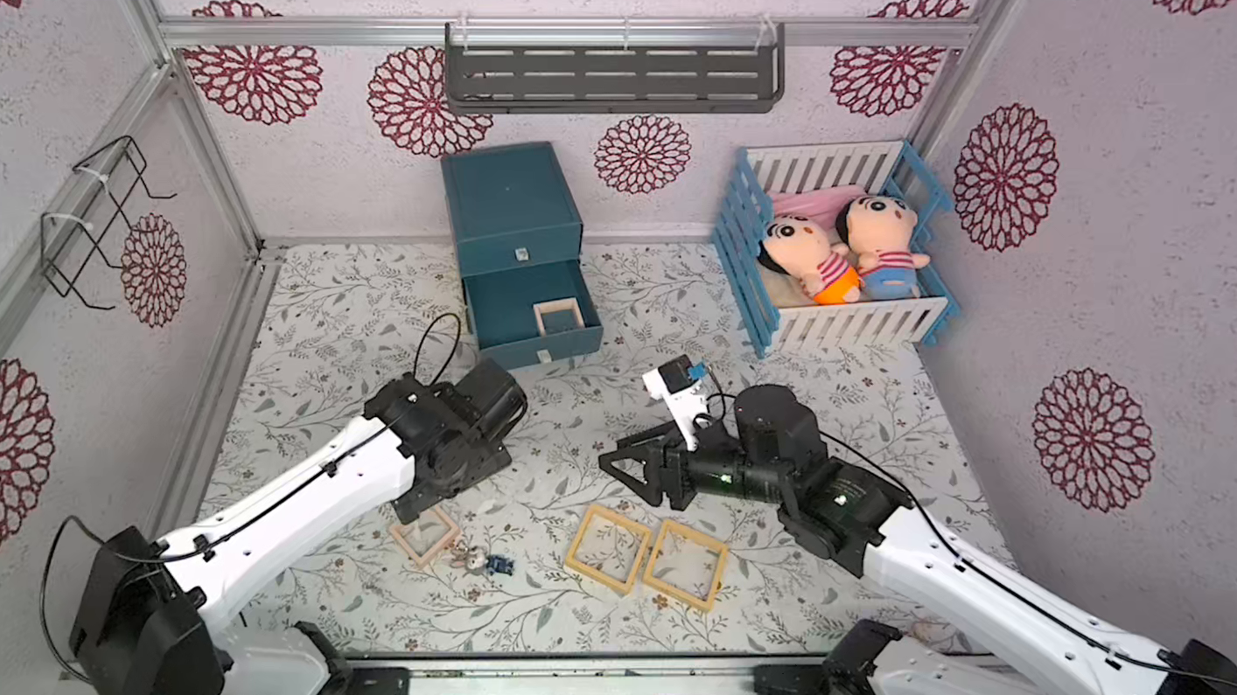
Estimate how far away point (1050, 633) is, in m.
0.45
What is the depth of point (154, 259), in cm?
97.8
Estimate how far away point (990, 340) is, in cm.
96.8
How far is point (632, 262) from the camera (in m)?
1.21
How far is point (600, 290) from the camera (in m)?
1.17
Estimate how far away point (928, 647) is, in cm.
63.5
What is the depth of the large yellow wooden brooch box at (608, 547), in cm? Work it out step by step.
Real span: about 9.7 cm
Edges: (574, 531), (642, 563)
Apparent span = sqrt((642 - 574)^2 + (563 - 531)^2) = 75 px
Focal length: about 650 px
Distance = focal length * real span / apparent span = 650 * 9.7 / 75 = 84.1 cm
